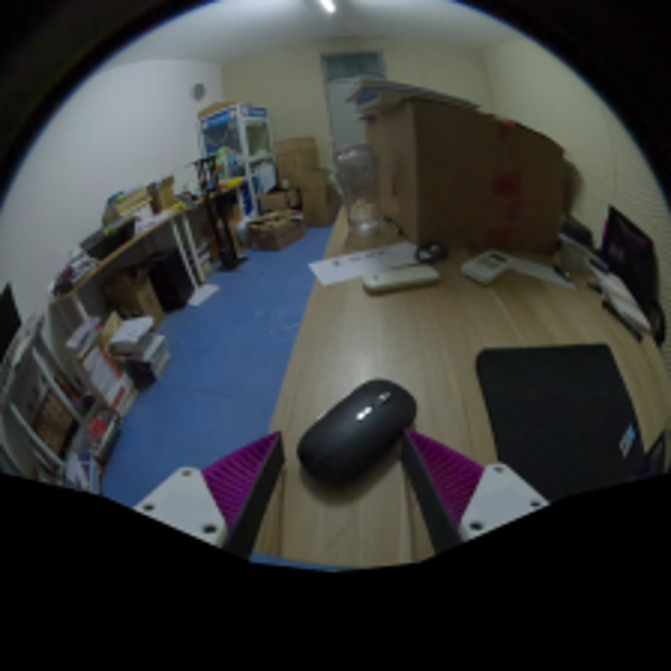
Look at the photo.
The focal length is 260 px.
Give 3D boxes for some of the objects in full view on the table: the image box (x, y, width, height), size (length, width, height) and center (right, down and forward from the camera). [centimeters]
1. black computer mouse: [297, 380, 119, 105]; [9.2, 4.6, 3.9]; [1.8, 7.5, 18.3] cm

